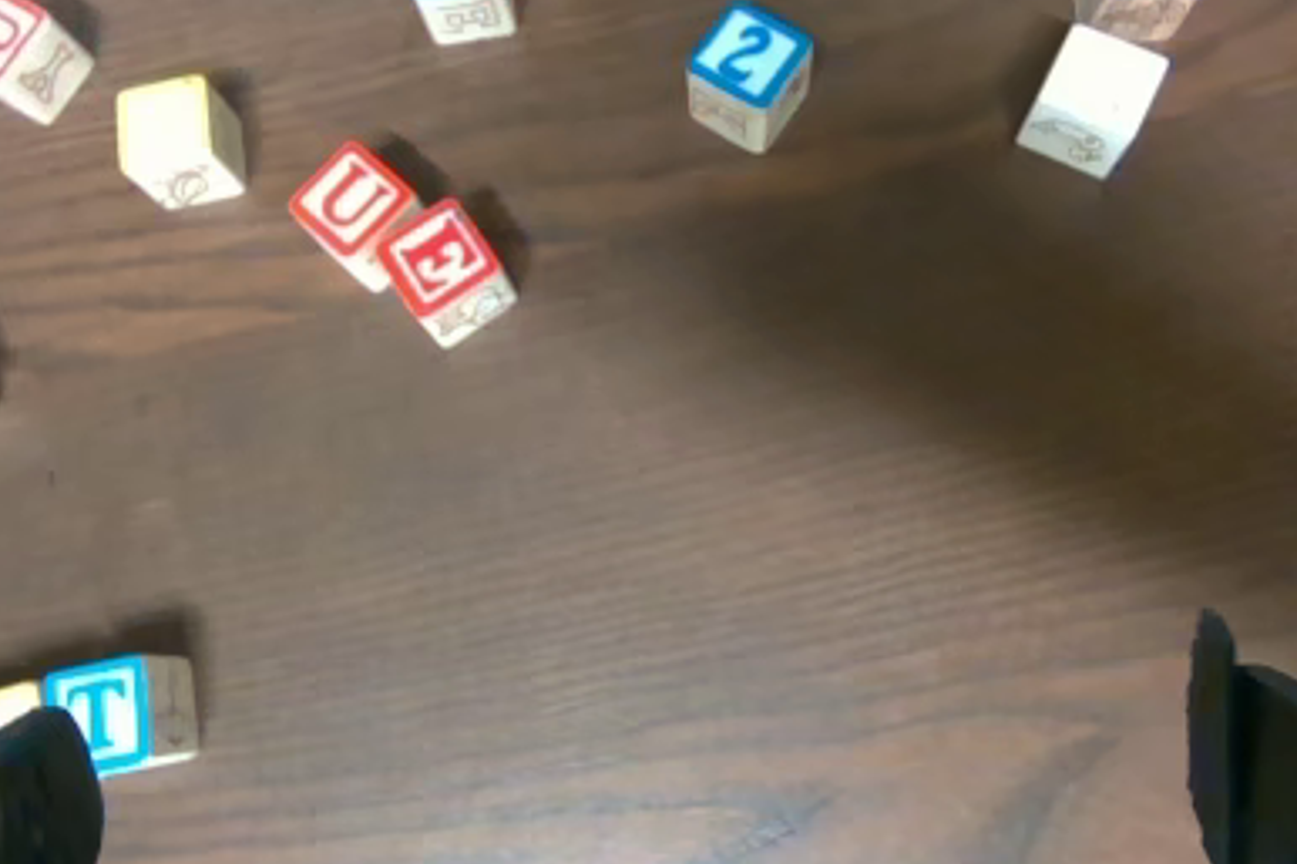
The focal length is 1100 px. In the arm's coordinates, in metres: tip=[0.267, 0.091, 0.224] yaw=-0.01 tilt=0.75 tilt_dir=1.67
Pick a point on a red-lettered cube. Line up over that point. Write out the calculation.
Red-lettered cube: pixel (357, 200)
Going straight down, the gripper lands at: (712, 766)
Gap right in the image ≈ -0.106 m
Gap up in the image ≈ 0.166 m
Image right, in the arm's axes = (cos(yaw), sin(yaw)) = (cos(-0.01), sin(-0.01)) = (1.000, -0.010)
Image up, in the arm's axes = (-sin(yaw), cos(yaw)) = (0.010, 1.000)
Move = gap right * image right + gap up * image up = -0.106 * (1.000, -0.010) + 0.166 * (0.010, 1.000) = (-0.104, 0.167) m
Goal = tip + move = (0.267, 0.091) + (-0.104, 0.167) = (0.163, 0.258) m
Length of the move = sqrt((-0.104)^2 + 0.167^2) = 0.197 m
Already lined up (within 0.02 m)? 0.197 >= 0.02, so no
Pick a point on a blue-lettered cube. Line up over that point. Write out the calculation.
Blue-lettered cube: pixel (126, 694)
Going straight down, the gripper lands at: (712, 766)
Gap right in the image ≈ -0.163 m
Gap up in the image ≈ 0.017 m
Image right, in the arm's axes = (cos(yaw), sin(yaw)) = (cos(-0.01), sin(-0.01)) = (1.000, -0.010)
Image up, in the arm's axes = (-sin(yaw), cos(yaw)) = (0.010, 1.000)
Move = gap right * image right + gap up * image up = -0.163 * (1.000, -0.010) + 0.017 * (0.010, 1.000) = (-0.163, 0.019) m
Goal = tip + move = (0.267, 0.091) + (-0.163, 0.019) = (0.104, 0.110) m
Length of the move = sqrt((-0.163)^2 + 0.019^2) = 0.164 m
Already lined up (within 0.02 m)? 0.164 >= 0.02, so no
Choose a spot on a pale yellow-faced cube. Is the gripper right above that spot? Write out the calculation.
Pale yellow-faced cube: pixel (179, 129)
Going straight down, the gripper lands at: (712, 766)
Gap right in the image ≈ -0.167 m
Gap up in the image ≈ 0.193 m
Image right, in the arm's axes = (cos(yaw), sin(yaw)) = (cos(-0.01), sin(-0.01)) = (1.000, -0.010)
Image up, in the arm's axes = (-sin(yaw), cos(yaw)) = (0.010, 1.000)
Move = gap right * image right + gap up * image up = -0.167 * (1.000, -0.010) + 0.193 * (0.010, 1.000) = (-0.165, 0.195) m
Goal = tip + move = (0.267, 0.091) + (-0.165, 0.195) = (0.102, 0.286) m
Length of the move = sqrt((-0.165)^2 + 0.195^2) = 0.255 m
Lined up (within 0.02 m)? 0.255 >= 0.02, so no
